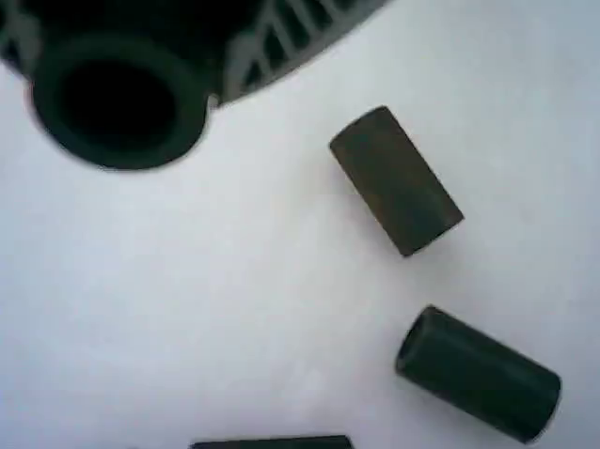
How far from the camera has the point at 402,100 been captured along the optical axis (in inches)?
9.34

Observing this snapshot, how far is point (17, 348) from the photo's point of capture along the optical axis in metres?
0.265

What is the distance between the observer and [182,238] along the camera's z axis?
25.2 cm

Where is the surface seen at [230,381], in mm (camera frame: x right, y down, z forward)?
(-44, 100, 272)

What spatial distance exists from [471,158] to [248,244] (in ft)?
0.452

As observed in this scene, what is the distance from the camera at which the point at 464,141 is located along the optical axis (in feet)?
0.796

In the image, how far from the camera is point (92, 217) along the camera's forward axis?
0.249 m

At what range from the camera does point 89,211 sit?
0.813ft

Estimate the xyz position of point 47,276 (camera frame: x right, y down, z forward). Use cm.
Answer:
(-15.1, 3.1, 25.6)

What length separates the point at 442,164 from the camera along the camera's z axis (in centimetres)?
24.5

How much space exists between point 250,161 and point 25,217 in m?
0.136

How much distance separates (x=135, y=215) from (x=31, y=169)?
0.063 metres

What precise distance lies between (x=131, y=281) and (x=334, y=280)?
4.82 inches

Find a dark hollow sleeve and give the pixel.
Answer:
(117, 103)

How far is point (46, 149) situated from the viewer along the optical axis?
240 millimetres
